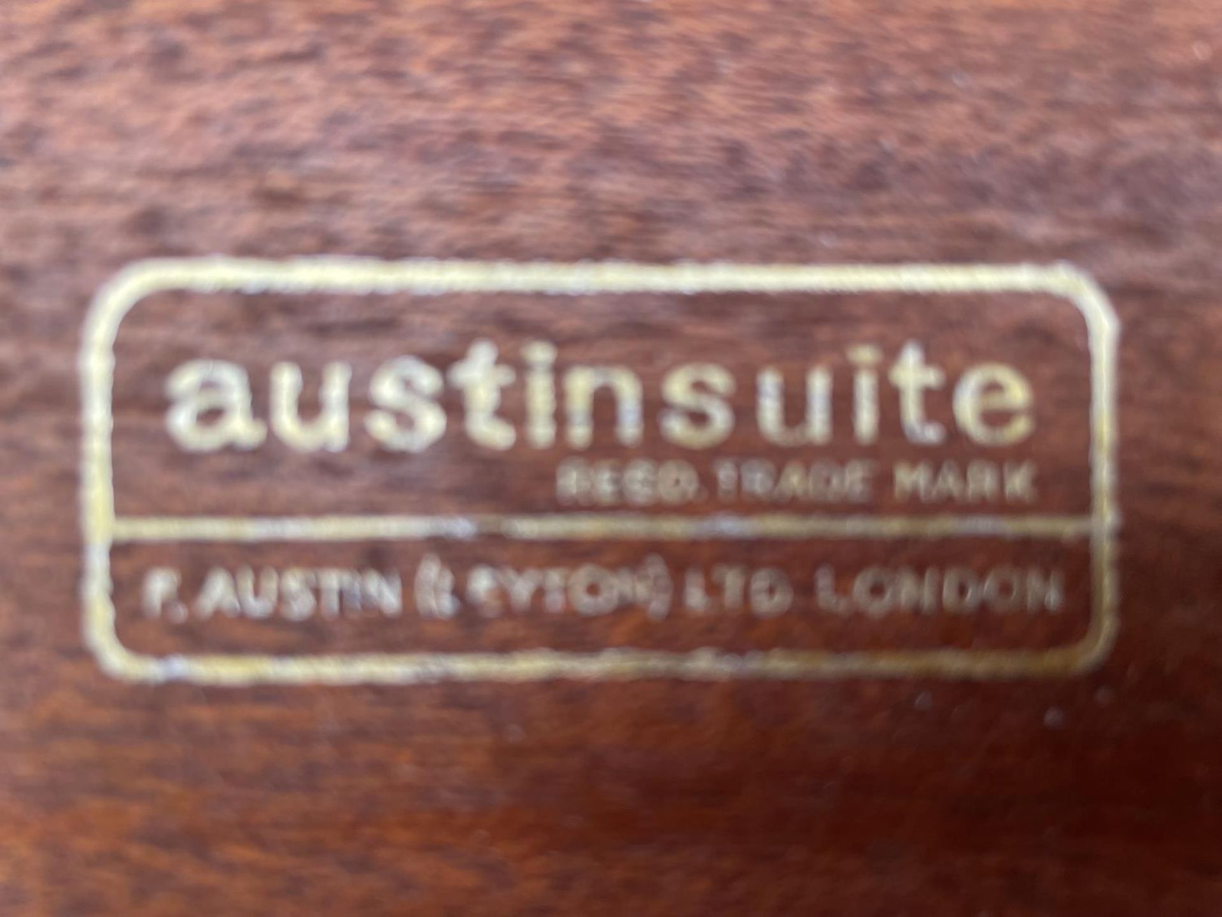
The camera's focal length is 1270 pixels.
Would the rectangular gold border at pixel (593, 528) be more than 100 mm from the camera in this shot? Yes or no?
no

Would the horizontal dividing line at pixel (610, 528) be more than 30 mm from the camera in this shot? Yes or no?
yes

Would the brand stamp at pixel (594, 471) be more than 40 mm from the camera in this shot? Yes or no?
yes

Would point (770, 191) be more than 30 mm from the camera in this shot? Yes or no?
yes

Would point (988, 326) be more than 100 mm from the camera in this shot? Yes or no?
no

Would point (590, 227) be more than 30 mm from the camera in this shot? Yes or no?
yes

